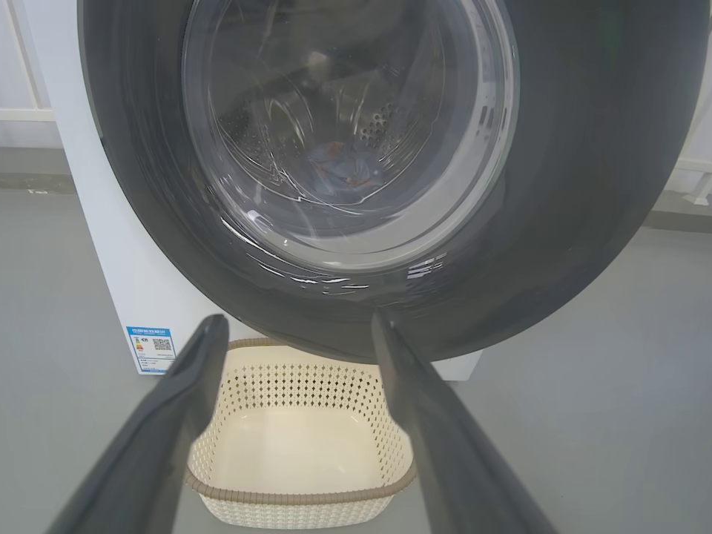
Q1. Tell me the distance from the camera to the point at 579,475. [centimetres] Reply in plain English.
A1. The depth of the point at 579,475 is 55.3 cm.

Q2. Distance of the point at 51,74 from the lens? [centimetres] Reply in plain English.
A2. The picture puts the point at 51,74 at a depth of 29.5 cm.

Q3. how far is the point at 67,435 from the point at 51,74 in real life
[centimetres] Reply in plain English.
A3. The distance from the point at 51,74 to the point at 67,435 is 48.5 cm.

Q4. Tell me the distance from the viewpoint to the point at 67,435. [centimetres] Reply in plain English.
A4. Relative to the camera, the point at 67,435 sits at a depth of 47.2 cm.

Q5. Tell me which of the point at 699,291 and the point at 559,340 sits nearer to the lens. Reply in plain English.
A5. Comparing the point at 699,291 with the point at 559,340, the nearer to the camera is the point at 559,340.

Q6. depth of the point at 283,116
[centimetres] Reply in plain English.
A6. The point at 283,116 lies at roughly 39.2 cm from the camera.

Q7. Are the camera and the point at 518,455 separated by more than 80 cm?
A7. no

